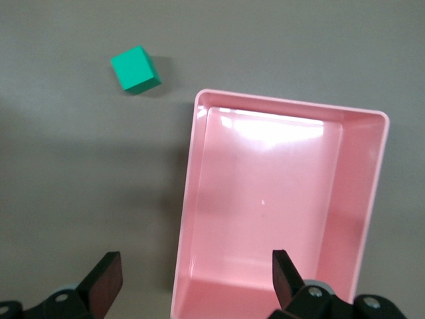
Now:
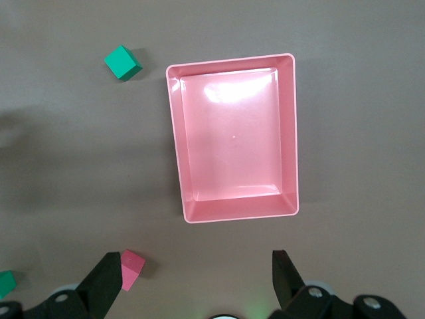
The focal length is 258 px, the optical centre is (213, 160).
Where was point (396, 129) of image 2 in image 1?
out of view
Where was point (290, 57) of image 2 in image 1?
[382, 117]
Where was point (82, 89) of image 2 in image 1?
[72, 92]
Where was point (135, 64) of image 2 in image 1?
[153, 75]
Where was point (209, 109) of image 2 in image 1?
[238, 159]
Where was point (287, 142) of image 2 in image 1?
[340, 231]
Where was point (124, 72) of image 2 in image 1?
[135, 83]
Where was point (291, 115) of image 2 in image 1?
[360, 199]
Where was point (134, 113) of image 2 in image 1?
[134, 141]
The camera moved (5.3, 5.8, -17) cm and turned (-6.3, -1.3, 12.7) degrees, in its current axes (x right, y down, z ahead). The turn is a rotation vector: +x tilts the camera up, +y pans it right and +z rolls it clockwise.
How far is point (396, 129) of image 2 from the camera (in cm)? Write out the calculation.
Same point in image 1: out of view, so can't triangulate
Depth by eye: about 58.5 cm
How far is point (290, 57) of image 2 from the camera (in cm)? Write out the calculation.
Same point in image 1: (382, 117)
Lens distortion: small
Without the rotation = (382, 117) rotated by (6.3, 1.3, -12.7) degrees = (379, 47)
Disparity in x = 379 - 290 = 89 px
Pixels from centre = 379 - 213 = 166 px
Depth = (focal length * move right - pixels from centre * move ahead) / disparity = (258 * 5.3 - 166 * (-17)) / 89 = (1367.4 - (-2822)) / 89 = 4189.4 / 89 = 47.1 cm
